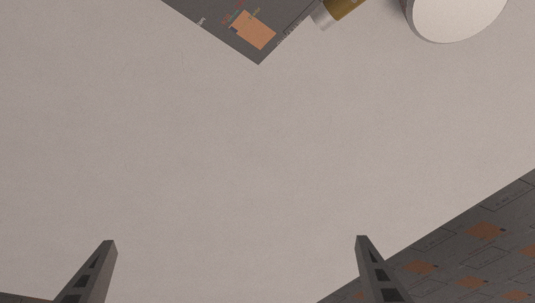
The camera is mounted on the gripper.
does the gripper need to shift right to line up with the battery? yes
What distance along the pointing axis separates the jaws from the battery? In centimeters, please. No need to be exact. 27 centimeters
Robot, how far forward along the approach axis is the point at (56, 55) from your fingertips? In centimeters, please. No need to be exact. 30 centimeters
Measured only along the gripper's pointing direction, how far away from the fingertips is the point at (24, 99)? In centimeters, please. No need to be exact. 31 centimeters
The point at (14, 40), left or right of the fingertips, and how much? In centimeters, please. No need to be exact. 22 centimeters to the left
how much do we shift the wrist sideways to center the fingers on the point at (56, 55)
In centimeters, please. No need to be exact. 19 centimeters to the left
